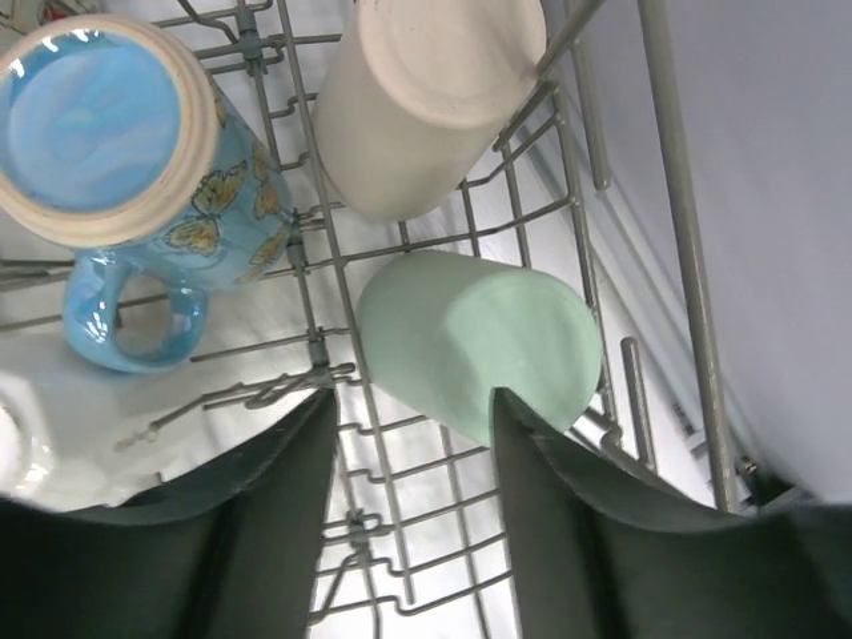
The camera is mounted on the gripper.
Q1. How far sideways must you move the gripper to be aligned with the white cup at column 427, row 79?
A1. 0.005 metres to the right

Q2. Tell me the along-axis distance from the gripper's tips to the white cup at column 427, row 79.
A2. Around 0.089 metres

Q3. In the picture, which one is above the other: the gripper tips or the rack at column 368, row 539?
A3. The gripper tips

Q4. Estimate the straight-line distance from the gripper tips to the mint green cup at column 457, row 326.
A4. Around 0.039 metres

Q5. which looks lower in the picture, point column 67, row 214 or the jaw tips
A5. The jaw tips

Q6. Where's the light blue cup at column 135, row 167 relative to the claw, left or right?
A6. Left

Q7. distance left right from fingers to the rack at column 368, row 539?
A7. 0.034 metres to the left

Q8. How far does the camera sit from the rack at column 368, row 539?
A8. Around 0.344 metres

